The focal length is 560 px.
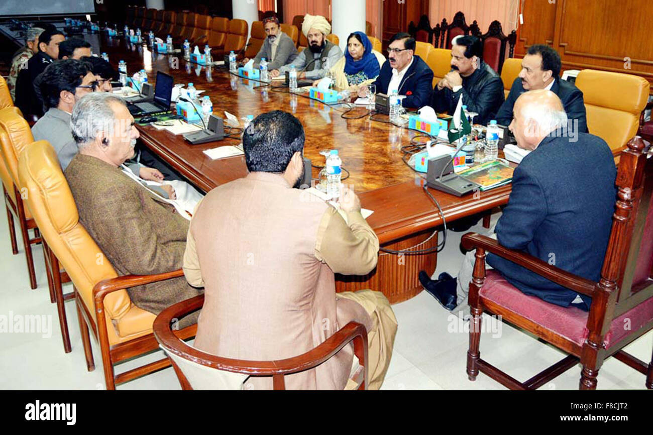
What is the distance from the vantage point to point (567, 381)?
206cm

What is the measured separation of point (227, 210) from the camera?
4.30 feet

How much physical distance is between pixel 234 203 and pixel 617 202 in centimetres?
102

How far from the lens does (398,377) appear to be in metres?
2.09

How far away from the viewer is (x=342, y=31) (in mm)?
6207

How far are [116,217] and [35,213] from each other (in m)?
0.24

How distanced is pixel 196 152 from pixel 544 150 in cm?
163

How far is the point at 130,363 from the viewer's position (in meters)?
2.23

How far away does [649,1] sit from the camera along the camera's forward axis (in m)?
4.32

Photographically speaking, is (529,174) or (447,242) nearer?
(529,174)

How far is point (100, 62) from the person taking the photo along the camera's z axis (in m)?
3.17

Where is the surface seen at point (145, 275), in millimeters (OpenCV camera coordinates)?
(-546, 175, 1689)

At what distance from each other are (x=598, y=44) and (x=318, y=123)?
3.02 metres

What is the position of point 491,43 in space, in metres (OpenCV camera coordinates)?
(1.71, -1.81, 5.82)

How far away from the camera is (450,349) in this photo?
7.38ft

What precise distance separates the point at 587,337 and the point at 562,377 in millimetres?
504

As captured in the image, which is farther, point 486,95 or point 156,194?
point 486,95

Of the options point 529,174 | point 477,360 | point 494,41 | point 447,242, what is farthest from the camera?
point 494,41

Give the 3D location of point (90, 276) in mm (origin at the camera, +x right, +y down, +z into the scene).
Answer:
(-725, 181, 1718)

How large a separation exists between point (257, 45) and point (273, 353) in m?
5.81

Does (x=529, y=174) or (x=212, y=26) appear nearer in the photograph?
(x=529, y=174)

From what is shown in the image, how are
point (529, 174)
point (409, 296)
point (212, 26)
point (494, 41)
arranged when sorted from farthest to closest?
point (212, 26), point (494, 41), point (409, 296), point (529, 174)

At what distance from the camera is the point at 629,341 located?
1731mm
